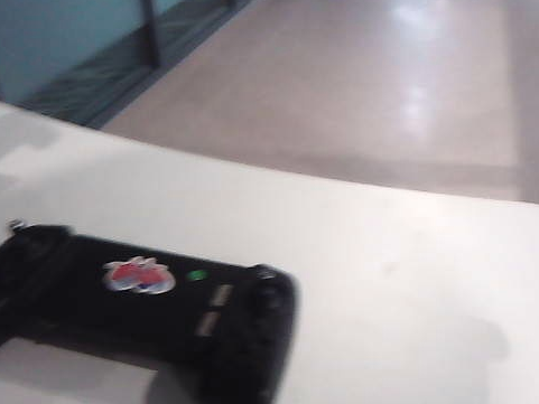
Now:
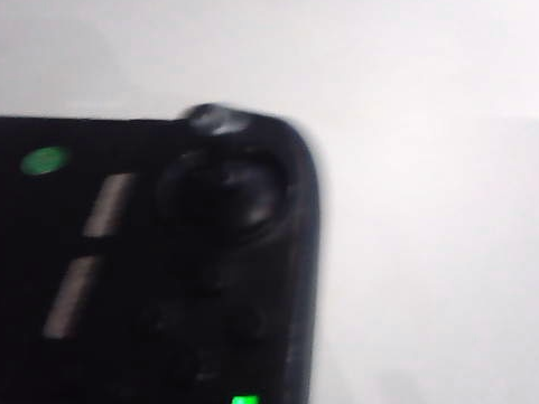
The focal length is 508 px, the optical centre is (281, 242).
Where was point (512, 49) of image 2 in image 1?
[335, 240]
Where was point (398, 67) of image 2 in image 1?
[288, 244]
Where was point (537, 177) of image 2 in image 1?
[333, 288]
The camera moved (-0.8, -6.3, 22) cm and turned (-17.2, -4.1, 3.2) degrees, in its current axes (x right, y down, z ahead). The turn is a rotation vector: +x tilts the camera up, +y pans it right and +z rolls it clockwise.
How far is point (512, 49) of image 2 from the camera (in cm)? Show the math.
Match in image 1: (335, 240)
Lens distortion: small
Without the rotation = (335, 240) rotated by (17.2, 4.1, -3.2) degrees = (371, 77)
Shift in x = 371 − 512 = -141 px
Pixels from centre = 371 − 281 = 90 px
Depth = (focal length × move right − pixels from centre × move ahead) / shift = (508 × (-0.8) − 90 × 22) / (-141) = (-406.4 − 1980) / (-141) = -2386.4 / (-141) = 16.9 cm
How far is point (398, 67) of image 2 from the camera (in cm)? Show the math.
Match in image 1: (288, 244)
Lens distortion: small
Without the rotation = (288, 244) rotated by (17.2, 4.1, -3.2) degrees = (322, 85)
Shift in x = 322 − 398 = -76 px
Pixels from centre = 322 − 281 = 41 px
Depth = (focal length × move right − pixels from centre × move ahead) / shift = (508 × (-0.8) − 41 × 22) / (-76) = (-406.4 − 902) / (-76) = -1308.4 / (-76) = 17.2 cm
